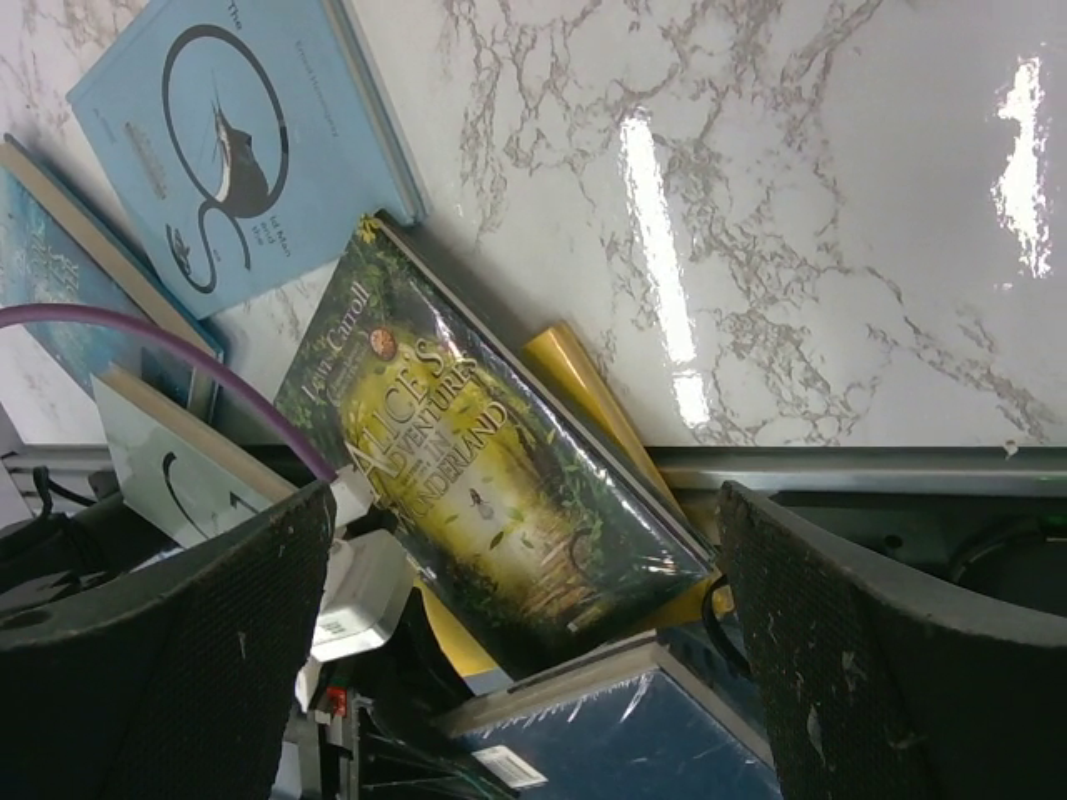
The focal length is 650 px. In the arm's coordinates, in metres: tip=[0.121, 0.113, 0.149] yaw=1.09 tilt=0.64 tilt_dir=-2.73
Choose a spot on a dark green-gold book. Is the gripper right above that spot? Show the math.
Dark green-gold book: at (527, 525)
Spot straight below the gripper: (705, 308)
Offset right in the image ≈ -0.062 m
Offset up in the image ≈ -0.106 m
Image right, in the arm's axes = (cos(yaw), sin(yaw)) = (cos(1.09), sin(1.09)) = (0.462, 0.887)
Image up, in the arm's axes = (-sin(yaw), cos(yaw)) = (-0.887, 0.462)
Move = offset right * image right + offset up * image up = -0.062 * (0.462, 0.887) + (-0.106) * (-0.887, 0.462) = (0.065, -0.104) m
Target = tip + move = (0.121, 0.113) + (0.065, -0.104) = (0.186, 0.009) m
Distance to move = sqrt(0.065^2 + (-0.104)^2) = 0.123 m
Lined up (within 0.02 m)? 0.123 >= 0.02, so no
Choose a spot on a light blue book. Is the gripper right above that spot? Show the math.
Light blue book: at (242, 140)
Spot straight below the gripper: (705, 308)
Offset right in the image ≈ -0.238 m
Offset up in the image ≈ 0.055 m
Image right, in the arm's axes = (cos(yaw), sin(yaw)) = (cos(1.09), sin(1.09)) = (0.462, 0.887)
Image up, in the arm's axes = (-sin(yaw), cos(yaw)) = (-0.887, 0.462)
Move = offset right * image right + offset up * image up = -0.238 * (0.462, 0.887) + 0.055 * (-0.887, 0.462) = (-0.159, -0.186) m
Target = tip + move = (0.121, 0.113) + (-0.159, -0.186) = (-0.038, -0.073) m
Distance to move = sqrt((-0.159)^2 + (-0.186)^2) = 0.245 m
Lined up (within 0.02 m)? 0.245 >= 0.02, so no
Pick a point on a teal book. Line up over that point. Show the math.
Teal book: at (60, 257)
Spot straight below the gripper: (705, 308)
Offset right in the image ≈ -0.407 m
Offset up in the image ≈ -0.020 m, ignoring height (the point only appears above the landing spot because of the viewpoint)
Image right, in the arm's axes = (cos(yaw), sin(yaw)) = (cos(1.09), sin(1.09)) = (0.462, 0.887)
Image up, in the arm's axes = (-sin(yaw), cos(yaw)) = (-0.887, 0.462)
Move = offset right * image right + offset up * image up = -0.407 * (0.462, 0.887) + (-0.020) * (-0.887, 0.462) = (-0.170, -0.370) m
Target = tip + move = (0.121, 0.113) + (-0.170, -0.370) = (-0.049, -0.257) m
Distance to move = sqrt((-0.170)^2 + (-0.370)^2) = 0.407 m
Lined up already (within 0.02 m)? 0.407 >= 0.02, so no
